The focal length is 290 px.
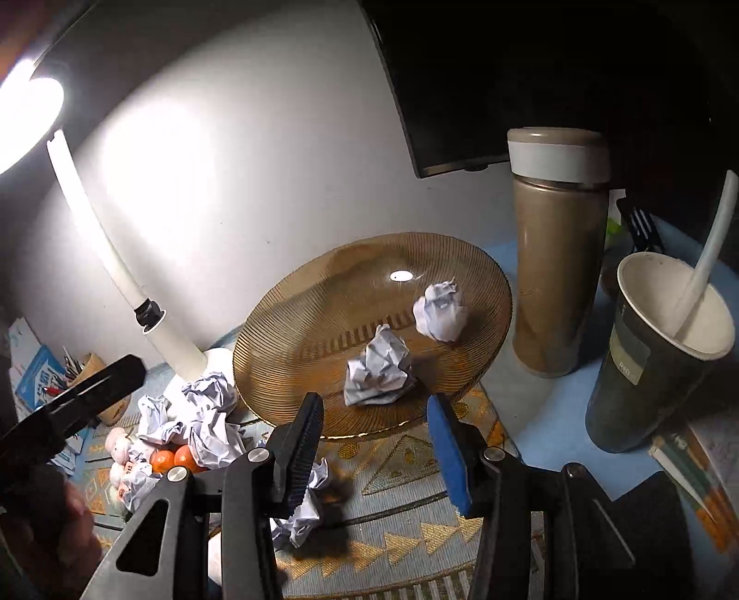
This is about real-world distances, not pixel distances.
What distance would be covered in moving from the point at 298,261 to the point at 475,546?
1.211 feet

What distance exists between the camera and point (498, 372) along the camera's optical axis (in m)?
0.247

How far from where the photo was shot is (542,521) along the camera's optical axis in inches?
5.46

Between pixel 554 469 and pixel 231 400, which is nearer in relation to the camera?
pixel 554 469

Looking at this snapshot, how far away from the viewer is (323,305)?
1.204ft

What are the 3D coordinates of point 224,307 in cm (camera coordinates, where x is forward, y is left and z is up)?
(38.2, 22.0, 2.6)

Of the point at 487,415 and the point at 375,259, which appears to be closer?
the point at 487,415

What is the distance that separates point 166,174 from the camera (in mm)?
251

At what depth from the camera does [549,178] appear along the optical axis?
0.124 metres

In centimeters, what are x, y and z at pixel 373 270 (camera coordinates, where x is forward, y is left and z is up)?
(37.3, -0.2, 7.3)

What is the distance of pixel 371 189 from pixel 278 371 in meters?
0.243

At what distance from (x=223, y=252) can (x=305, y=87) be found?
0.237m

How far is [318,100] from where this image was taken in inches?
9.77

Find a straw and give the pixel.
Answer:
(706, 261)

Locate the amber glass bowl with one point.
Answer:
(323, 296)

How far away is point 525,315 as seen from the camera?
20.8 cm

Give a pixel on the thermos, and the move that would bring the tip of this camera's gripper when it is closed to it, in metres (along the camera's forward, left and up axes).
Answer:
(558,259), offset (0.023, -0.120, 0.079)

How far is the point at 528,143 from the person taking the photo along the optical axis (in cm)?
12.3

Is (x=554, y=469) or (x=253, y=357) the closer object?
(x=554, y=469)

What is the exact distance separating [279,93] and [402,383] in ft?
1.103
